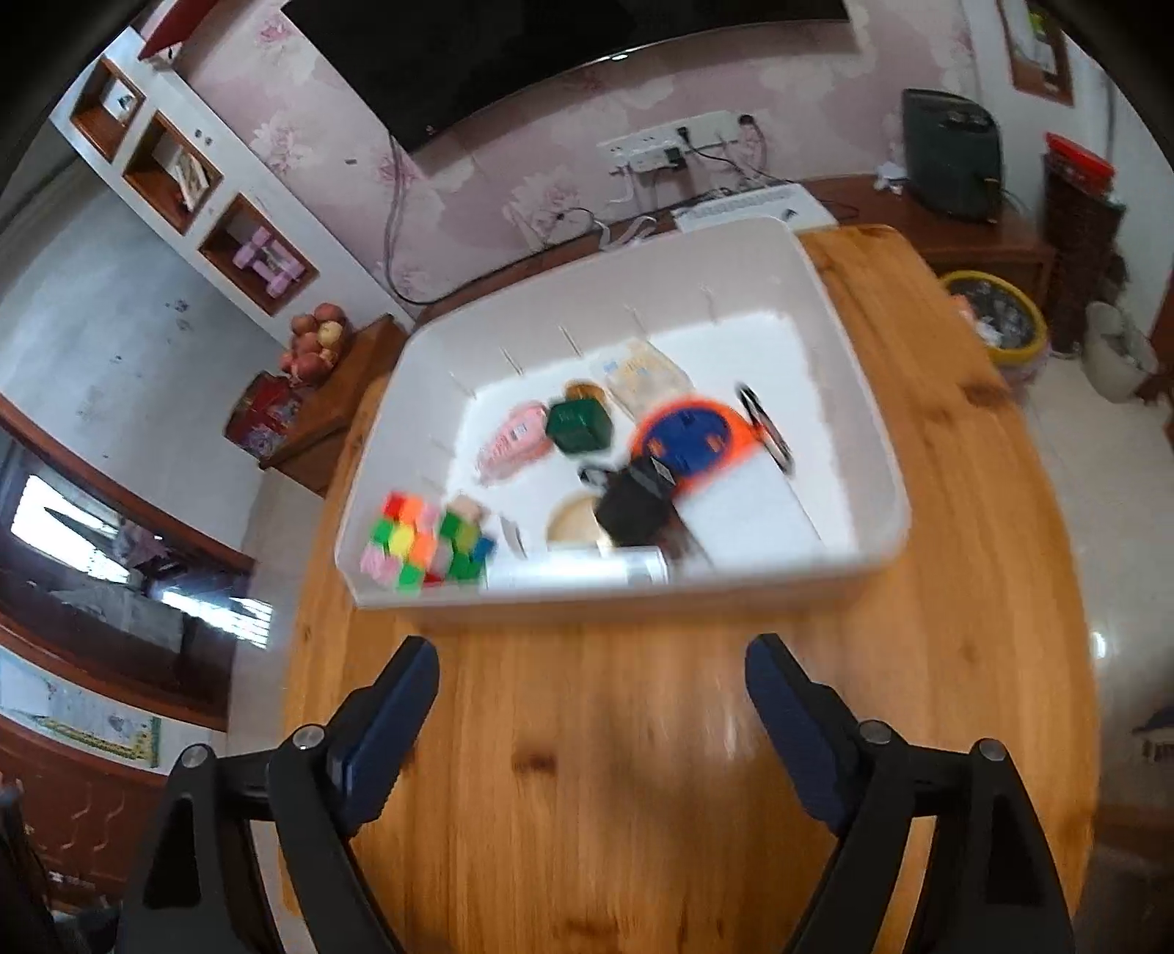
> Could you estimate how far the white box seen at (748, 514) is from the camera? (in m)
about 0.197 metres
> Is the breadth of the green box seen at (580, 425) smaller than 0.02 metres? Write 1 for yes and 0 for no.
0
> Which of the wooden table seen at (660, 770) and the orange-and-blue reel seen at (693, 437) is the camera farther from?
the orange-and-blue reel
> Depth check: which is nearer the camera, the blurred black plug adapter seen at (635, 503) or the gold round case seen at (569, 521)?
the blurred black plug adapter
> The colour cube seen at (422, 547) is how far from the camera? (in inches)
about 9.4 inches
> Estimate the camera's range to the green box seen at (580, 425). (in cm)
about 28.7 centimetres
